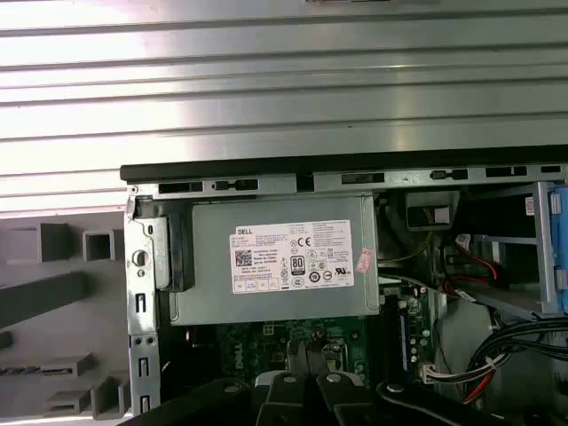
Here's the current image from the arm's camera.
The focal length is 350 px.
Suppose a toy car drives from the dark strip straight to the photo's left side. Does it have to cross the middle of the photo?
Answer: No
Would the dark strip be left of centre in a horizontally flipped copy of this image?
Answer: No
